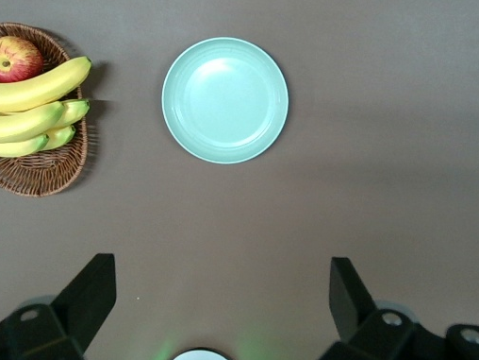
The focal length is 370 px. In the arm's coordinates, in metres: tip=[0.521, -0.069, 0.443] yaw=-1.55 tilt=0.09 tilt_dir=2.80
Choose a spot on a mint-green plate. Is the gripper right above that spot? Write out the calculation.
Mint-green plate: pixel (225, 101)
Going straight down, the gripper lands at: (248, 130)
Error right in the image ≈ -0.036 m
Error up in the image ≈ 0.047 m
Image right, in the arm's axes = (cos(yaw), sin(yaw)) = (cos(-1.55), sin(-1.55)) = (0.021, -1.000)
Image up, in the arm's axes = (-sin(yaw), cos(yaw)) = (1.000, 0.021)
Move = error right × image right + error up × image up = -0.036 × (0.021, -1.000) + 0.047 × (1.000, 0.021) = (0.046, 0.037) m
Target = tip + move = (0.521, -0.069) + (0.046, 0.037) = (0.567, -0.032) m
Length of the move = √(0.046² + 0.037²) = 0.059 m
Lined up (within 0.02 m)? 0.059 ≥ 0.02, so no
